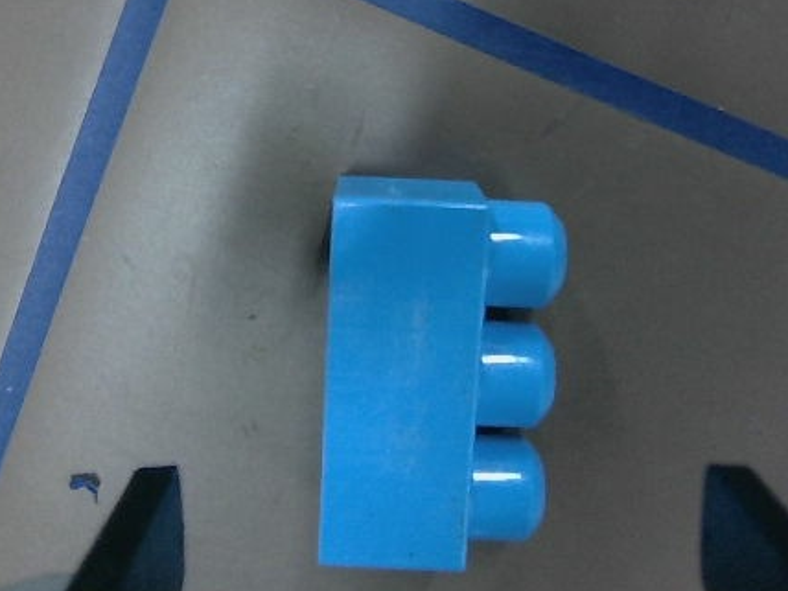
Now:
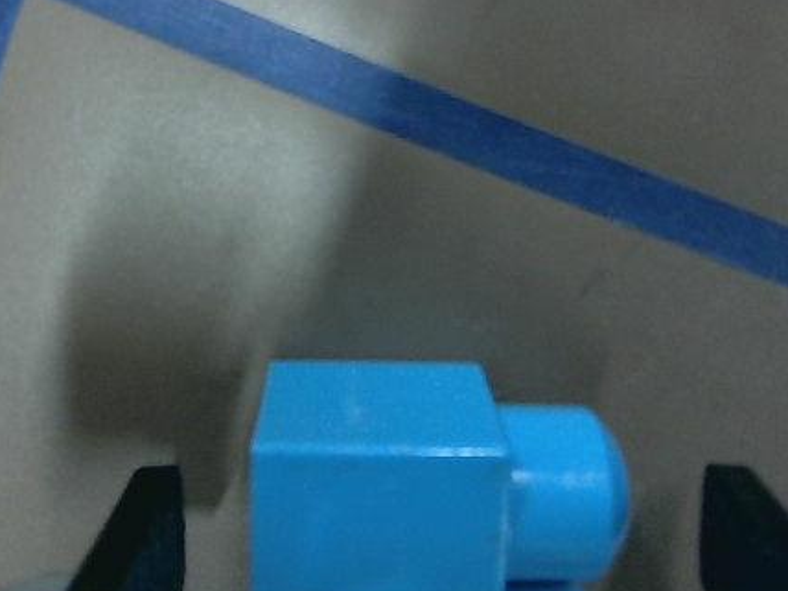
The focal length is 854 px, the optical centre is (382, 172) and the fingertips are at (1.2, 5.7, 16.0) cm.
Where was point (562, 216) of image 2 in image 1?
[531, 83]
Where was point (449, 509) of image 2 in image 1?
[450, 242]
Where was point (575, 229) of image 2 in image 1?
[539, 92]
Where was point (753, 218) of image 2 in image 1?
[656, 87]
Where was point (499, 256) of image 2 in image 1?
[490, 109]
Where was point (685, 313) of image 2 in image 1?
[610, 151]
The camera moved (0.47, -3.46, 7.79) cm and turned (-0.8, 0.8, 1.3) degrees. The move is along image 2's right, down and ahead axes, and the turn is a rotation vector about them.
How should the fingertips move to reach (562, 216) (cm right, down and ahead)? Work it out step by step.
In image 1: (531, 83)
Lens distortion: small
With the camera's turn undone = (531, 83) rotated by (0.8, -0.8, -1.3) degrees = (517, 68)
Shift in y = 68 - 216 = -148 px
Pixels from centre = 68 - 172 = -104 px
Depth = (focal length × move down - pixels from centre × move ahead) / shift = (854 × (-3.46) - (-104) × 7.79) / (-148) = (-2954.84 - (-810.16)) / (-148) = -2144.68 / (-148) = 14.5 cm
Right of the camera = (x - centre x) × depth / focal length = (562 - 382) × 14.5 / 854 = 3.1 cm
Down from the camera = (y - centre y) × depth / focal length = (216 - 172) × 14.5 / 854 = 0.7 cm
Offset = (right, down, depth) - fingertips = (3.1, 0.7, 14.5) - (1.2, 5.7, 16.0) = (1.9, -5.0, -1.5) cm
Between the fingers? no
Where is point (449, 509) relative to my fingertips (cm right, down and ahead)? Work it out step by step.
In image 1: (450, 242)
Lens distortion: small
With the camera's turn undone = (450, 242) rotated by (0.8, -0.8, -1.3) degrees = (439, 229)
Shift in y = 229 - 509 = -280 px
Pixels from centre = 229 - 172 = 57 px
Depth = (focal length × move down - pixels from centre × move ahead) / shift = (854 × (-3.46) - 57 × 7.79) / (-280) = (-2954.84 - 444.03) / (-280) = -3398.87 / (-280) = 12.1 cm
Right of the camera = (x - centre x) × depth / focal length = (449 - 382) × 12.1 / 854 = 0.9 cm
Down from the camera = (y - centre y) × depth / focal length = (509 - 172) × 12.1 / 854 = 4.8 cm
Offset = (right, down, depth) - fingertips = (0.9, 4.8, 12.1) - (1.2, 5.7, 16.0) = (-0.3, -0.9, -3.9) cm
Between the fingers? maybe
